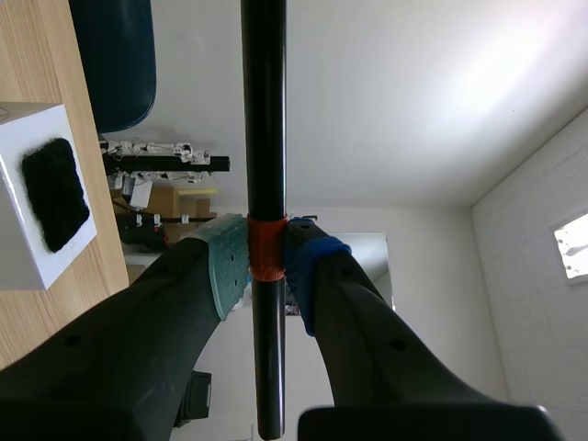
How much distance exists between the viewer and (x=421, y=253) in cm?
276.1

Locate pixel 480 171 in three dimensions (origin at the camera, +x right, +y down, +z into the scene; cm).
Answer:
(118.5, -31.1, 234.8)

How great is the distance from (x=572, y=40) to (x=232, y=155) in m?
1.655

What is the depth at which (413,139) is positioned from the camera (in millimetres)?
2006

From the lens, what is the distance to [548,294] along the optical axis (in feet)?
6.582

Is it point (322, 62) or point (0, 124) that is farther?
point (322, 62)

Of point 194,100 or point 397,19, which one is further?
point 194,100

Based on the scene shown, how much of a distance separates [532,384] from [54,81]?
2674 mm

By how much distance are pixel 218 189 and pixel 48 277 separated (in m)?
2.161

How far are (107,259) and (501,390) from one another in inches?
107.85

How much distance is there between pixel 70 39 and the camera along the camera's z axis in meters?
0.506

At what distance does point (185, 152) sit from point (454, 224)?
211.4 centimetres

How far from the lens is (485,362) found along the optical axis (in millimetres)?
2497

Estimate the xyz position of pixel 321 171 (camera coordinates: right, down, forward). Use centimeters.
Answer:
(13.8, -30.5, 232.8)

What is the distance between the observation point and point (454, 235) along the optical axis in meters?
2.809

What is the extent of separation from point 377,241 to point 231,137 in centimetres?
143.7

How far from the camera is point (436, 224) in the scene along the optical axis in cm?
283.9

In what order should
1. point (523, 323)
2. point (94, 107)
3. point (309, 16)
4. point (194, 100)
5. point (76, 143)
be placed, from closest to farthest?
point (76, 143) < point (94, 107) < point (309, 16) < point (194, 100) < point (523, 323)

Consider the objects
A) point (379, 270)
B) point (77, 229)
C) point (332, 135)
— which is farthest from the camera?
point (379, 270)

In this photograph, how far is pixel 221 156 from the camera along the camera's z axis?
2.086 metres

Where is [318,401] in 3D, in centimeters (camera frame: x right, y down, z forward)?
(12.4, 122.1, 239.0)

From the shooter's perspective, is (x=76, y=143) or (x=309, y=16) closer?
(x=76, y=143)

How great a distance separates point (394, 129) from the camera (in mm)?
1923
